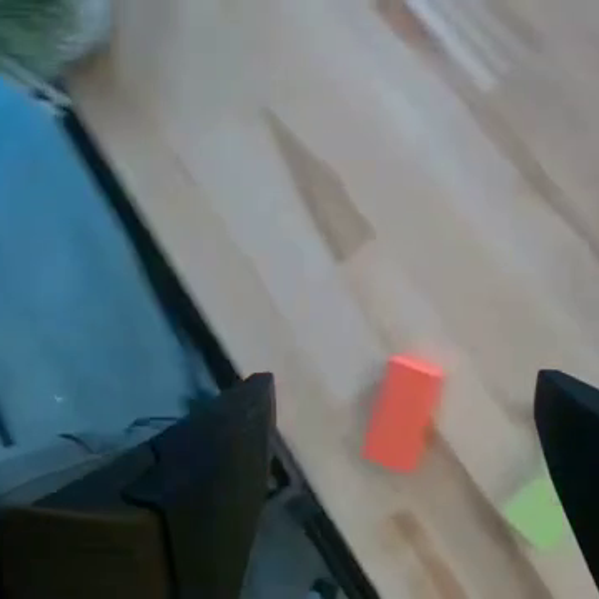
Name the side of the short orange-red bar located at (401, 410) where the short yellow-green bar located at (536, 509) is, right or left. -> right
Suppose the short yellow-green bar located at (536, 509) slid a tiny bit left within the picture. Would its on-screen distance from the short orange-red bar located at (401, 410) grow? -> no
